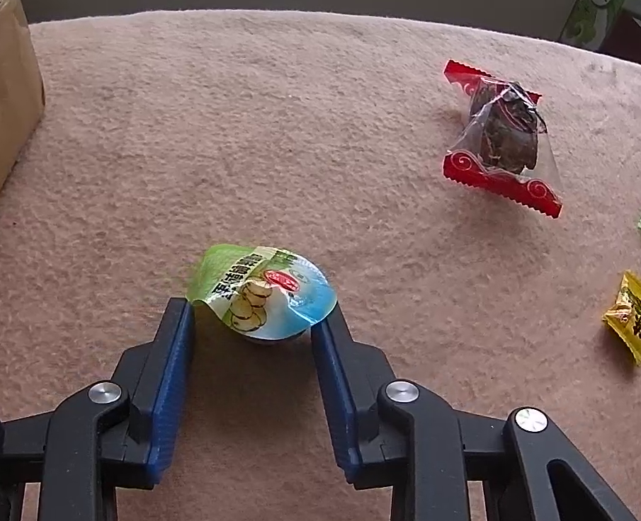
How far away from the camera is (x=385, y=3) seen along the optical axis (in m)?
0.662

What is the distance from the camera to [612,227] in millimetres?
186

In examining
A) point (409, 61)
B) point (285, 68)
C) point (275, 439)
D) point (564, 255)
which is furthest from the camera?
point (409, 61)

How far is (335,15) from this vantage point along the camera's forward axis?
0.761 ft

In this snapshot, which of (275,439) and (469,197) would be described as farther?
(469,197)

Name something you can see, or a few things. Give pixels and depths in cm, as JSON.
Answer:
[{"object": "pink-covered table", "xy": [261, 124], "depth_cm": 17.2}, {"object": "jelly cup", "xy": [268, 294], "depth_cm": 11.0}]

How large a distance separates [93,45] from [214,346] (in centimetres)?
16.8

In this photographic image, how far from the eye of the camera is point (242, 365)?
122mm

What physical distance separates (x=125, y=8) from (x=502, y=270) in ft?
2.220

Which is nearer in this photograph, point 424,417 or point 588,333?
point 424,417

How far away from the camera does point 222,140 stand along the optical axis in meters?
0.164

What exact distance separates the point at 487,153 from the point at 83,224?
0.513 ft

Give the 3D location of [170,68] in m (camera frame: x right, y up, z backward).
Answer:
(-0.069, 0.089, -0.180)

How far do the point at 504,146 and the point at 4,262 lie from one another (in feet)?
0.638

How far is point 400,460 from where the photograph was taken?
0.074m

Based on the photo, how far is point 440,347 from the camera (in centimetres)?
13.8

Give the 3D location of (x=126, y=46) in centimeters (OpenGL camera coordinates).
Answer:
(-9.6, 10.6, -18.3)

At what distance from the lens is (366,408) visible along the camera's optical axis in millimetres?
81
